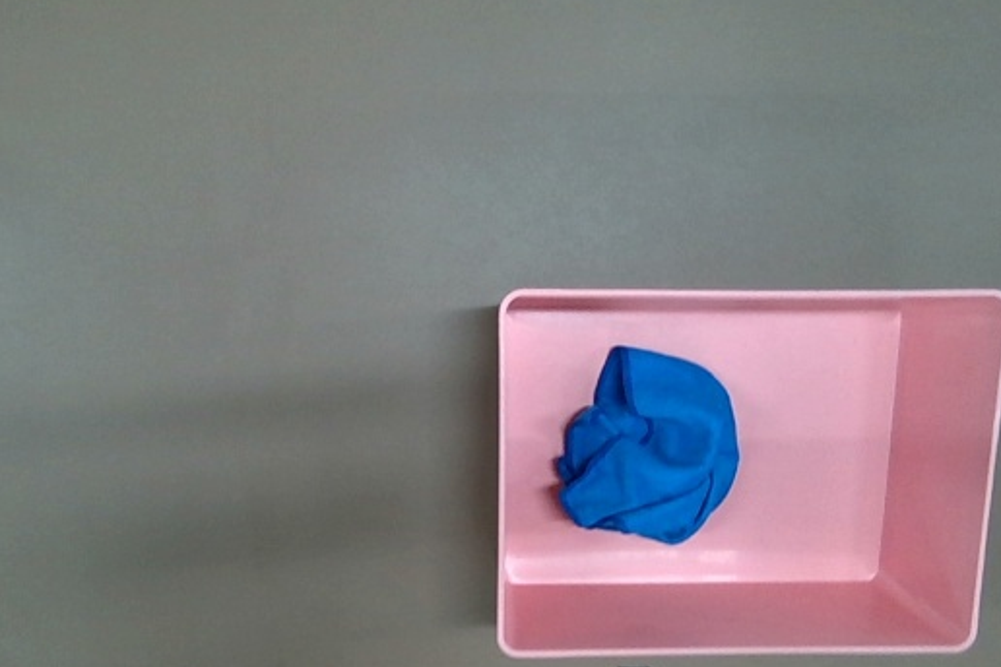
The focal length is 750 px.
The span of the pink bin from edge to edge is 331 mm.
